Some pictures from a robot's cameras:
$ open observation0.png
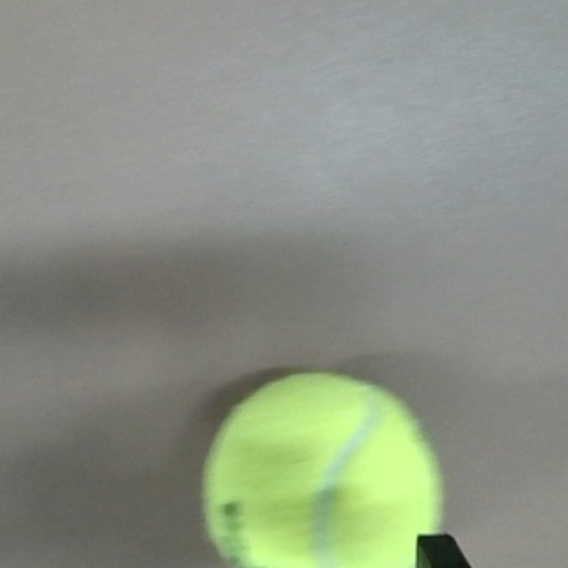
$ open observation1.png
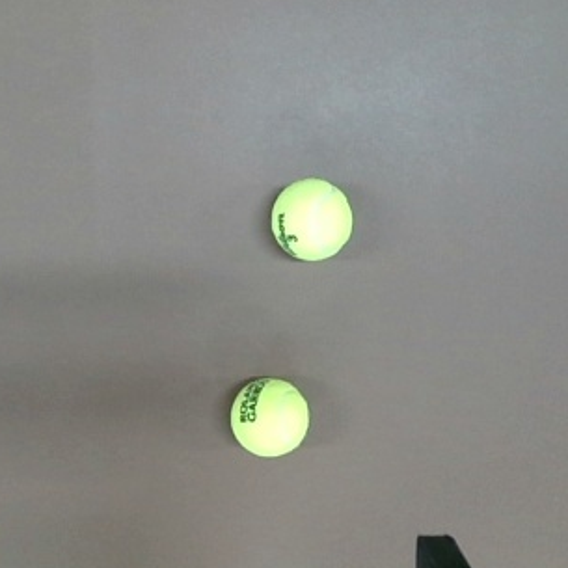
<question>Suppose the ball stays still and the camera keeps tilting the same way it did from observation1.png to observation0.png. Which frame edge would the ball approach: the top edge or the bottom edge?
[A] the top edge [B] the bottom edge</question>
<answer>[B]</answer>
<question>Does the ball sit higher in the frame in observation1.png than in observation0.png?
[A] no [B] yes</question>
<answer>[B]</answer>
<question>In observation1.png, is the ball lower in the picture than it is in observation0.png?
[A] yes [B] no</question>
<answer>[B]</answer>
